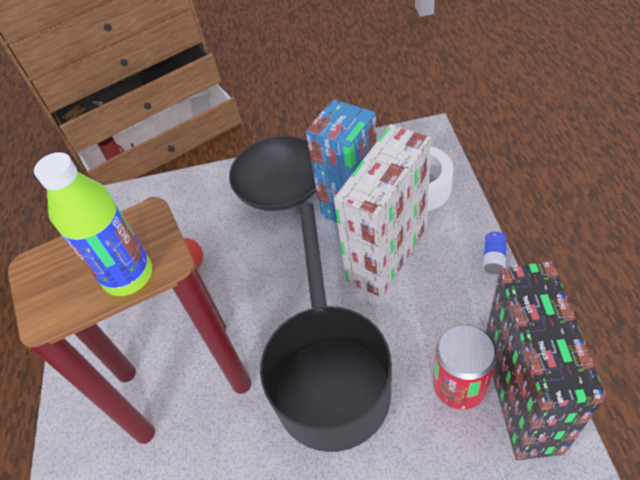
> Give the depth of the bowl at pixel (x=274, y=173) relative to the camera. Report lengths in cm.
108.3 cm.
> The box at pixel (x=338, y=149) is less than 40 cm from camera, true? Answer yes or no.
No.
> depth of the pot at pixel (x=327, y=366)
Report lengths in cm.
83.7 cm.
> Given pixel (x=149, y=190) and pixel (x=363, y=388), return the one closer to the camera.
Pixel (x=363, y=388).
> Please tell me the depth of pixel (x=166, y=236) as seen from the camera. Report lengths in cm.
63.4 cm.
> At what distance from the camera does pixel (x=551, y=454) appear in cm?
72.5 cm.
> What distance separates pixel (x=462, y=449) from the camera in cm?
75.0 cm.
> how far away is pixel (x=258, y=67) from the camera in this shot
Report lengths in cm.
265.5 cm.
